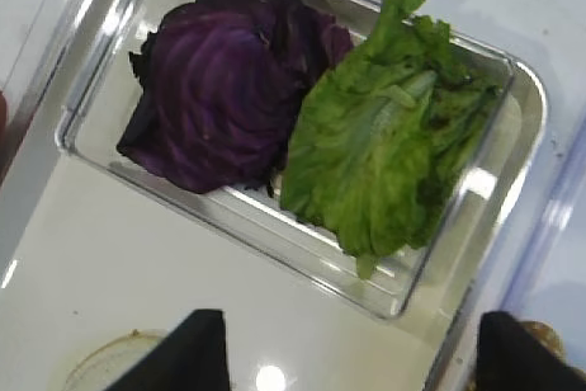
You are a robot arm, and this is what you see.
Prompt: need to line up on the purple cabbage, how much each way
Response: 6.1 centimeters left; 1.5 centimeters up

